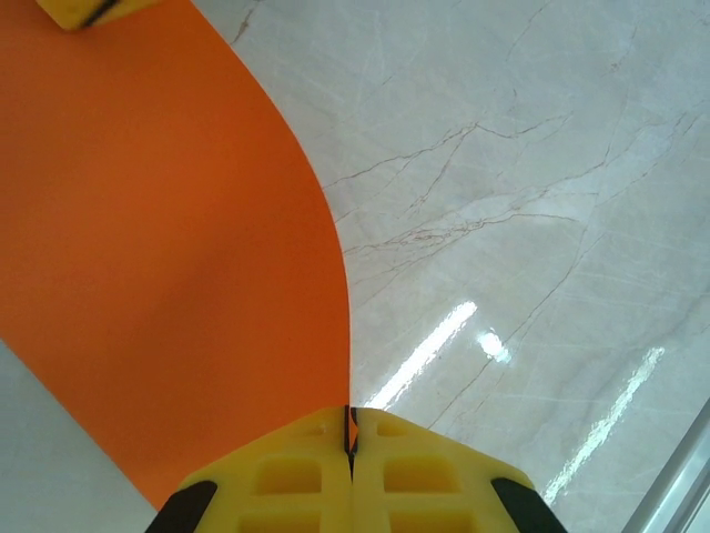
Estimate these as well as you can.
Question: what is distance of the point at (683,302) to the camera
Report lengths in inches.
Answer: 7.6 in from the camera.

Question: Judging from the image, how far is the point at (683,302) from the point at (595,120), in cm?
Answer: That's roughly 9.1 cm.

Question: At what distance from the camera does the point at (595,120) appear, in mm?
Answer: 183 mm or so.

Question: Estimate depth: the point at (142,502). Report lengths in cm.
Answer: Estimated at 12.4 cm.

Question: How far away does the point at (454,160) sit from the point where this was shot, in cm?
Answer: Around 16.1 cm.

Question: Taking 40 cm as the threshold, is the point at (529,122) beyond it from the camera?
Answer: no

